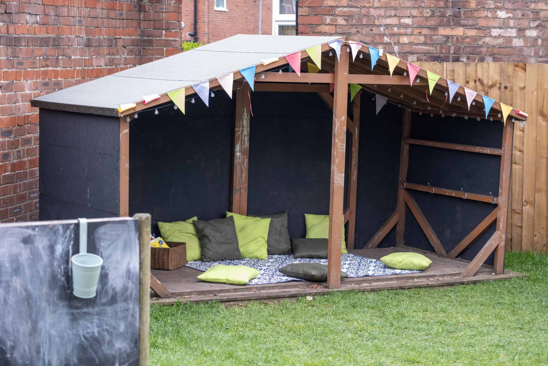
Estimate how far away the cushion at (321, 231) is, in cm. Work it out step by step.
Endpoints: (305, 233), (344, 233)
Physical span: about 31.4 cm
Apparent span = 344 - 305 = 39 px
Focal length: about 1260 px
Distance from the camera = focal length * physical span / apparent span = 1260 * 31.4 / 39 = 1014.5 cm
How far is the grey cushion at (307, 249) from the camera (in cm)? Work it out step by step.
Endpoints: (291, 247), (327, 248)
Physical span: about 28.8 cm
Apparent span = sqrt((327 - 291)^2 + (248 - 247)^2) = 36 px
Distance from the camera = focal length * physical span / apparent span = 1260 * 28.8 / 36 = 1008.0 cm
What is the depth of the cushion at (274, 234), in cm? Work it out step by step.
Endpoints: (269, 214), (275, 254)
Physical span: about 31.8 cm
Apparent span = sqrt((275 - 269)^2 + (254 - 214)^2) = 40 px
Distance from the camera = focal length * physical span / apparent span = 1260 * 31.8 / 40 = 1001.7 cm
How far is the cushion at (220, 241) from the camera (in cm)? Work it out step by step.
Endpoints: (212, 219), (221, 260)
Physical span: about 32.3 cm
Apparent span = sqrt((221 - 212)^2 + (260 - 219)^2) = 42 px
Distance from the camera = focal length * physical span / apparent span = 1260 * 32.3 / 42 = 969.0 cm
